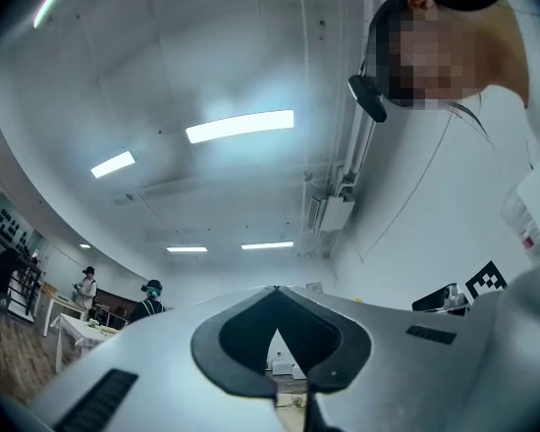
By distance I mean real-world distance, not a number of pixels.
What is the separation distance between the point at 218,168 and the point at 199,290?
3.893 m

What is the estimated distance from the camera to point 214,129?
1423 mm

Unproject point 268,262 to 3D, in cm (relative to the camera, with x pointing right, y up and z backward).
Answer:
(-5.6, -150.2, -464.1)

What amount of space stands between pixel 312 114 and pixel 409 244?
7.665ft

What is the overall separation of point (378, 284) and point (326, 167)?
2.270 meters

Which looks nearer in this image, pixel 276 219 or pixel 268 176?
pixel 268 176

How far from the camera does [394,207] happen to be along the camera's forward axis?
1653mm

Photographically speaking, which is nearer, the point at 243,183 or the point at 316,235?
the point at 243,183

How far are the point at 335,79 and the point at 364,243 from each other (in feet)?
9.280

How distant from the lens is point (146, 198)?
9.844 ft

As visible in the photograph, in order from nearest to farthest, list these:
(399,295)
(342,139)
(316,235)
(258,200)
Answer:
(399,295) → (342,139) → (258,200) → (316,235)

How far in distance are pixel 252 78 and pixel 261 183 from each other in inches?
70.61

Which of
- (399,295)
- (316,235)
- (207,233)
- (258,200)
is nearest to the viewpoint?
(399,295)

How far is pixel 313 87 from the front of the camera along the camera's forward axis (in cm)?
168.0

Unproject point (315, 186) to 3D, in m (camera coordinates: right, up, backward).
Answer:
(0.859, 0.568, -2.674)

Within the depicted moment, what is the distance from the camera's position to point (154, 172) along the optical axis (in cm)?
264.7

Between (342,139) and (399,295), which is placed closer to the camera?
(399,295)

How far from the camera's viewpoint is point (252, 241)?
14.264 ft

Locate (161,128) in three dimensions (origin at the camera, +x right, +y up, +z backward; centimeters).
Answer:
(-189.7, 149.8, -202.7)

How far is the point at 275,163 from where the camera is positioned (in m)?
2.630

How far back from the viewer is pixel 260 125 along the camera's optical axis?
140.6 cm

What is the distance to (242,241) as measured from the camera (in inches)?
170.47

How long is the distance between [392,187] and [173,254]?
20.558ft
